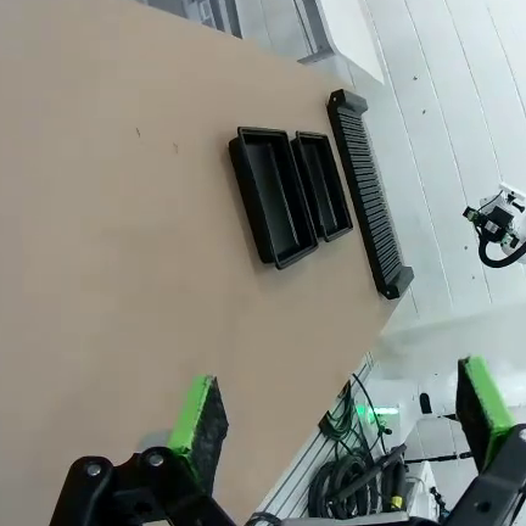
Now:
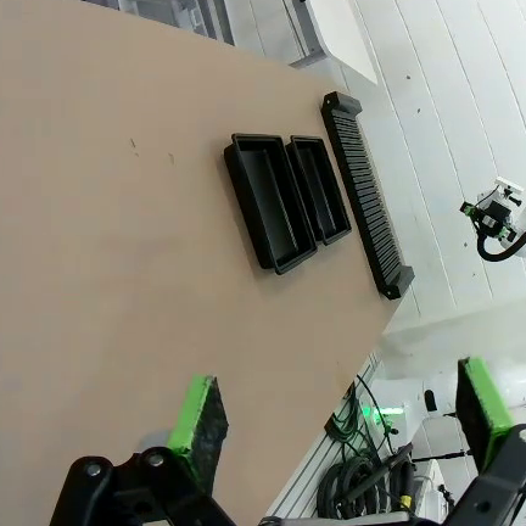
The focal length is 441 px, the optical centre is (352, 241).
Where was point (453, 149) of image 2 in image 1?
[457, 151]
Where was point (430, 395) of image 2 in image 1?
[425, 397]
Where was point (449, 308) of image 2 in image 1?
[447, 311]
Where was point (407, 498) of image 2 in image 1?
[398, 499]
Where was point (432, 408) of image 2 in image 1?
[427, 410]
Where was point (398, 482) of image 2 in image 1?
[390, 483]
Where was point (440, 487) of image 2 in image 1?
[431, 489]
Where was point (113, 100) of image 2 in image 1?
[120, 88]
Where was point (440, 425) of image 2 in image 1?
[433, 427]
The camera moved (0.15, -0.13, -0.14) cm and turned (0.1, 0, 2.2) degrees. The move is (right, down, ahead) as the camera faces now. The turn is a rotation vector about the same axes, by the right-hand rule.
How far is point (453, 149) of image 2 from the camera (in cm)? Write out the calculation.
Match in image 1: (457, 151)
Lens distortion: small
Without the rotation = (457, 151) rotated by (-0.1, 0, -2.2) degrees = (453, 148)
Disparity in y = 148 - 149 = -1 px, too small to triangulate
Estimated depth ~ 205.3 cm
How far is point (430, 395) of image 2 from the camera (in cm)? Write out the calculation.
Match in image 1: (425, 397)
Lens distortion: too large to triangulate
Estimated depth ~ 102.3 cm
